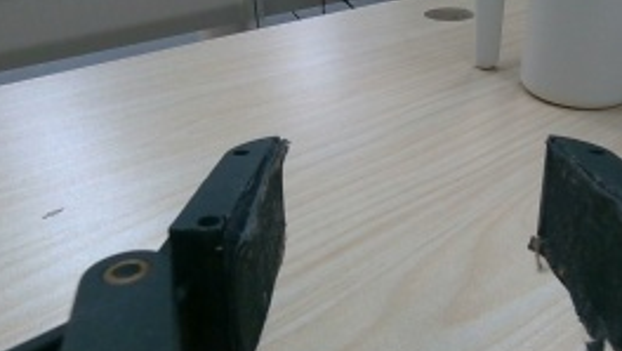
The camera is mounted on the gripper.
### farther from camera: pixel <302, 36> or the distant cup @ <592, 20>?
pixel <302, 36>

### Taking 2 inches as the threshold, is pixel <618, 201> beyond it from the camera? Yes or no?
Yes

### Who's farther from the camera here, pixel <55, 191> or pixel <194, 323>?
pixel <55, 191>

### Say the depth of pixel <293, 90>. (in inches) Round it. Just the number.
13

### distance from camera to pixel <71, 53> in inches? Round it. Just the number.
56

